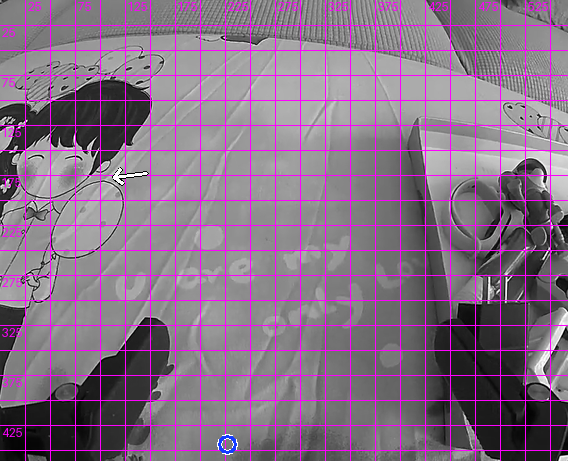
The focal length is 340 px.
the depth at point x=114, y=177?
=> Around 0.235 metres.
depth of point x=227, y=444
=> Around 0.151 metres.
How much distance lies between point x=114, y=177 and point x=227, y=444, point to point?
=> Around 0.201 metres.
